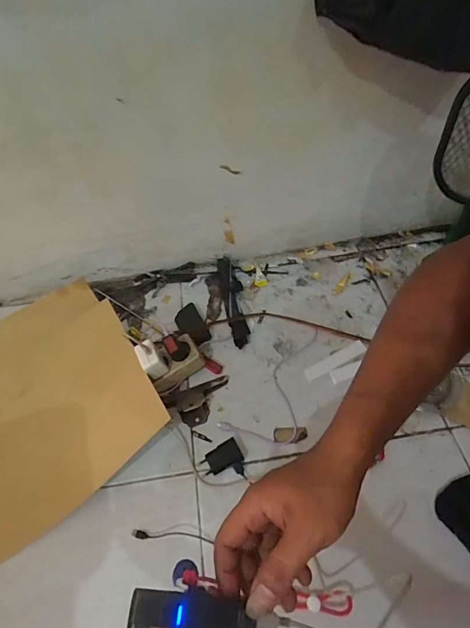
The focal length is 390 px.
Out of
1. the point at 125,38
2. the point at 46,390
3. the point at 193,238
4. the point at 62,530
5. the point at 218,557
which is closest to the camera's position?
the point at 218,557

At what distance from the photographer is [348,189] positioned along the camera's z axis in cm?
77.8

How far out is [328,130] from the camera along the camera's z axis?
66.0 cm

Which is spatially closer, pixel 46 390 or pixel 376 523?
pixel 376 523

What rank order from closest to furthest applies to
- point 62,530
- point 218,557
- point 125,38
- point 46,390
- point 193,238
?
point 218,557
point 125,38
point 62,530
point 46,390
point 193,238

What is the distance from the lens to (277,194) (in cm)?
77.9

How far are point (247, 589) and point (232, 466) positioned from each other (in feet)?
0.920

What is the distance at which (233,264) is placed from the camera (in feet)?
2.750

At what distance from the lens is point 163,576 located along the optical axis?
20.48 inches

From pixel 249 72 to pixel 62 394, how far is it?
1.924 ft

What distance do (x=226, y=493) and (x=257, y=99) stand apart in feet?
1.945

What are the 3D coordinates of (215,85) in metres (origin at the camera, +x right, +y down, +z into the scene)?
(-0.031, -0.357, 0.600)

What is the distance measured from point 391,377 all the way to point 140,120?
1.675 ft

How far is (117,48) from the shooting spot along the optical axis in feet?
1.636

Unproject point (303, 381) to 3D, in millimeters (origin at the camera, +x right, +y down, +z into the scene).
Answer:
(115, 113, 654)

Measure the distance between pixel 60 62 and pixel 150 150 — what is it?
0.543 feet

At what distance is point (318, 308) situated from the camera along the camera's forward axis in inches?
29.95

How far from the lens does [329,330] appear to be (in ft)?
2.374

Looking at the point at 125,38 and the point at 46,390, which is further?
the point at 46,390

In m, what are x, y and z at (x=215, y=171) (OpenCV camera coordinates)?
(-0.034, -0.245, 0.664)

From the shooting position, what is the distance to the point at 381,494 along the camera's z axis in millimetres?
558

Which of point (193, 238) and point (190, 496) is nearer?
point (190, 496)

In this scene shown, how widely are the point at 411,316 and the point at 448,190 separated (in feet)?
1.227
